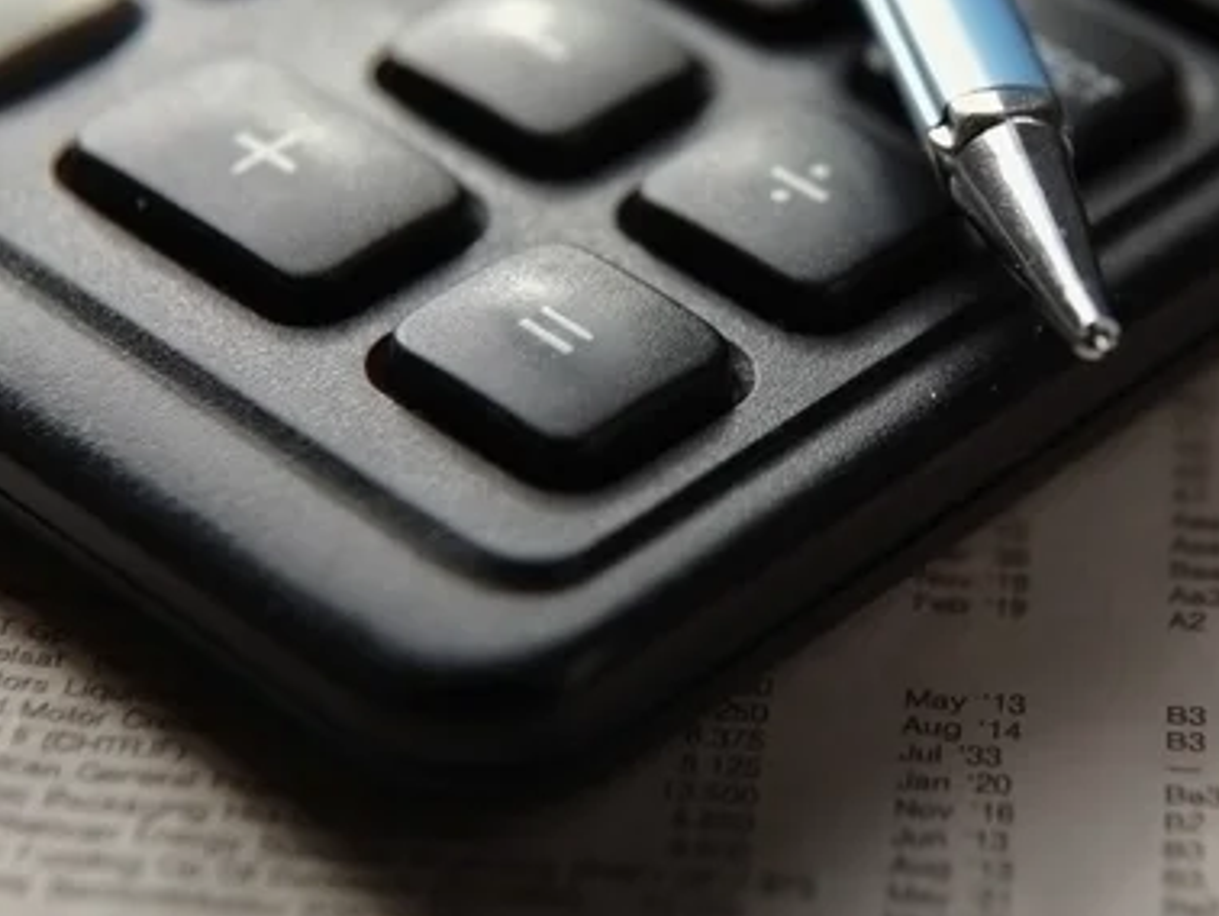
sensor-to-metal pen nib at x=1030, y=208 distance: 18.5 cm
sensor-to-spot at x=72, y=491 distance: 18.1 cm
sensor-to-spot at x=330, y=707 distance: 17.5 cm
